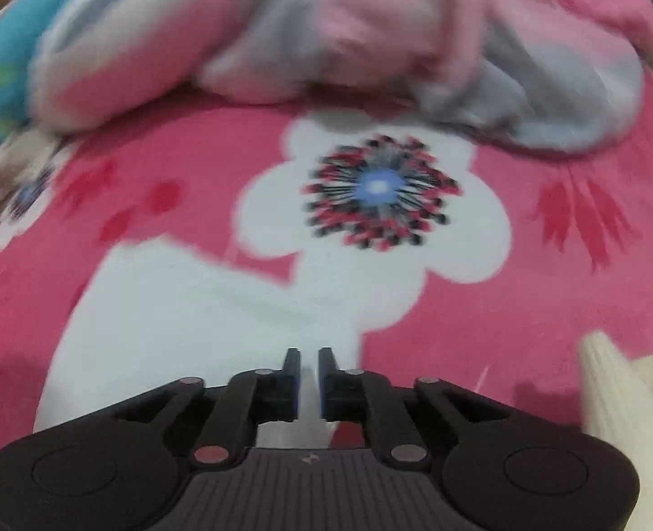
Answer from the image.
[request] i need the depth for the point at (x=338, y=300)
Use inches. Reply in plain English.
[reply] Somewhere near 9.1 in.
[request] Compare the point at (x=248, y=295) with the point at (x=217, y=213): which one is closer to the camera? Reply in plain English.
[reply] The point at (x=248, y=295).
[request] Which of the point at (x=332, y=331) and the big white flower at (x=377, y=192) is at the front, depth-wise? Reply in plain English.
[reply] The point at (x=332, y=331) is nearer.
[request] Calculate the distance from the big white flower at (x=377, y=192) to the point at (x=369, y=399). Use inches. Reply in plain English.
[reply] My estimate is 8.3 in.
[request] Need the farther of the point at (x=369, y=399) and the point at (x=97, y=341) from the camera. Reply in plain English.
[reply] The point at (x=97, y=341) is further.
[request] How much distance separates the camera from the point at (x=292, y=154)? Use inches. Reply in plain English.
[reply] That's 12.0 in.
[request] What is the true 3D distance from the point at (x=292, y=154) to the point at (x=332, y=331)? Use inches. Reply in plain English.
[reply] It's about 6.8 in.
[request] Say how far the point at (x=97, y=341) is from the point at (x=217, y=213). Use inches. Reply in plain English.
[reply] Close to 6.2 in.
